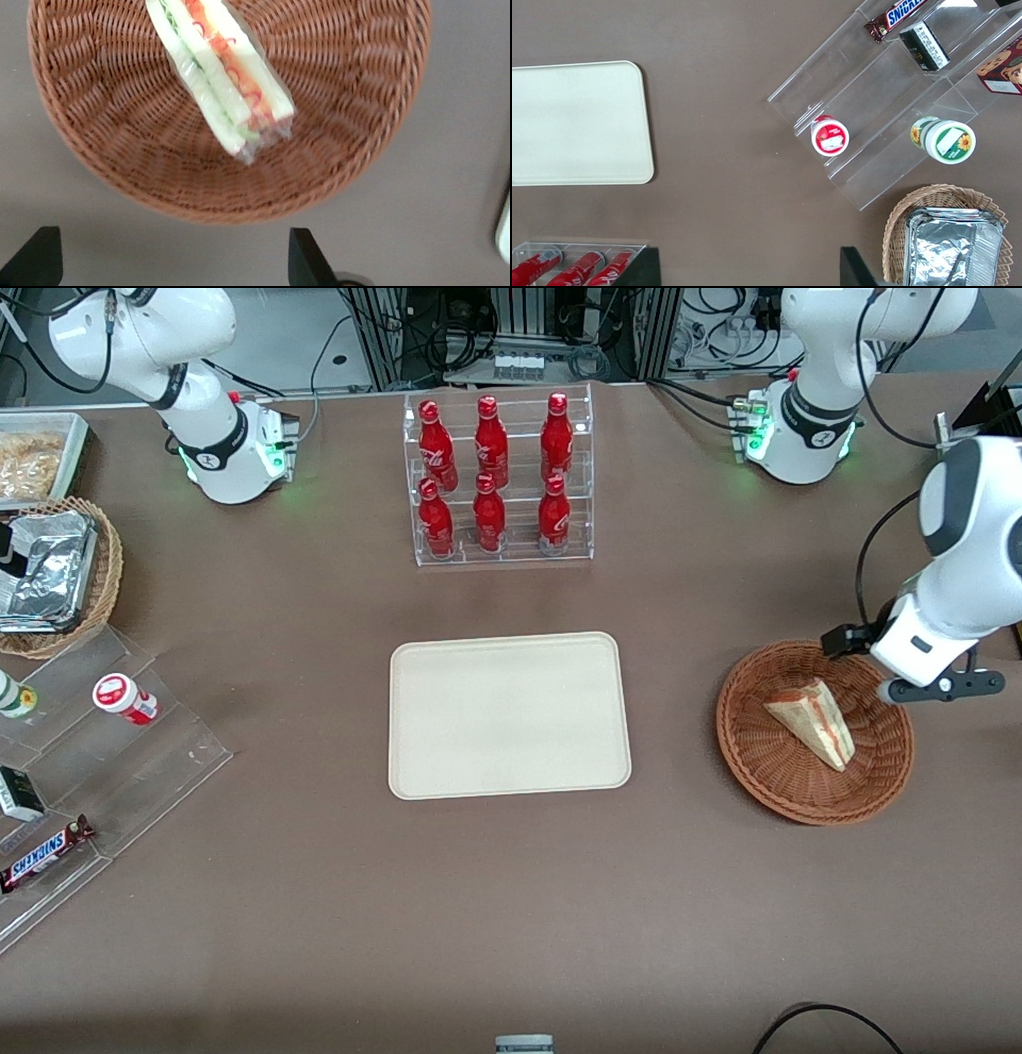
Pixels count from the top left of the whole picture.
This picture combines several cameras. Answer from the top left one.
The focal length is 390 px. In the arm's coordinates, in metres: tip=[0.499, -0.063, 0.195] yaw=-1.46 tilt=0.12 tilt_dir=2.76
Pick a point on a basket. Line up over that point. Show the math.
Basket: pixel (86, 116)
Spot straight below the gripper: (203, 113)
Gap right in the picture ~ -0.097 m
Gap up in the picture ~ 0.004 m
Picture right, in the arm's axes = (cos(yaw), sin(yaw)) = (cos(-1.46), sin(-1.46)) = (0.111, -0.994)
Picture up, in the arm's axes = (-sin(yaw), cos(yaw)) = (0.994, 0.111)
Move = gap right * picture right + gap up * picture up = -0.097 * (0.111, -0.994) + 0.004 * (0.994, 0.111) = (-0.007, 0.097) m
New position = tip + move = (0.499, -0.063) + (-0.007, 0.097) = (0.492, 0.034) m
Length of the move = sqrt((-0.007)**2 + 0.097**2) = 0.097 m
Lined up before moving (within 0.02 m)? 0.097 >= 0.02, so no
